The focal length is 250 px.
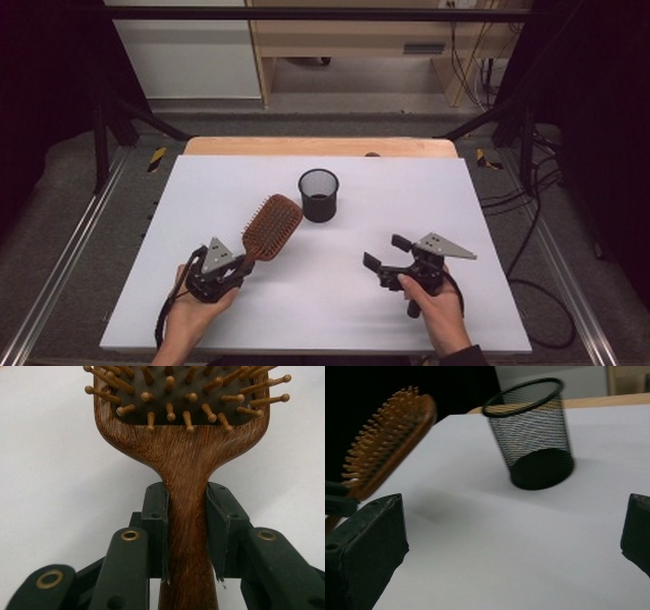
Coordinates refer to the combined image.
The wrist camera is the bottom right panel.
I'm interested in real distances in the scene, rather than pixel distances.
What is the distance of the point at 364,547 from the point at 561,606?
147 millimetres

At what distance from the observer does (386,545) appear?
80 mm

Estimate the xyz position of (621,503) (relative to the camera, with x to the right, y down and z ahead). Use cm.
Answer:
(12.2, 1.5, 22.3)

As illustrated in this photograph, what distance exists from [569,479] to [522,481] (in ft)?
0.175

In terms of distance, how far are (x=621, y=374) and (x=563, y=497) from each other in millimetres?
1342

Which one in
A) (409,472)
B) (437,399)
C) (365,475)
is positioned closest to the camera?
(365,475)

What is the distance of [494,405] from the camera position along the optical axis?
0.285 metres

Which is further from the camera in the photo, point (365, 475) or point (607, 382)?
point (607, 382)

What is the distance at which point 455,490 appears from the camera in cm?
34.5

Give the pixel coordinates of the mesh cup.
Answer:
(532,434)

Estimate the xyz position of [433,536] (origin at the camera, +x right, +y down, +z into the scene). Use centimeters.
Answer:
(-6.1, 5.5, 27.9)

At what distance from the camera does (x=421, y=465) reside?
462 millimetres

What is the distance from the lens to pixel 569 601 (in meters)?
0.169

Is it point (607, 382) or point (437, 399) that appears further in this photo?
point (437, 399)

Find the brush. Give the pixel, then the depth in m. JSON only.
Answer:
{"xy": [388, 438], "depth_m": 0.265}

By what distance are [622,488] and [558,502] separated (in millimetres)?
62

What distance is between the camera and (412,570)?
9.71 inches

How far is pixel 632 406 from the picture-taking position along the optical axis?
364 millimetres

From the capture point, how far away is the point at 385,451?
260mm
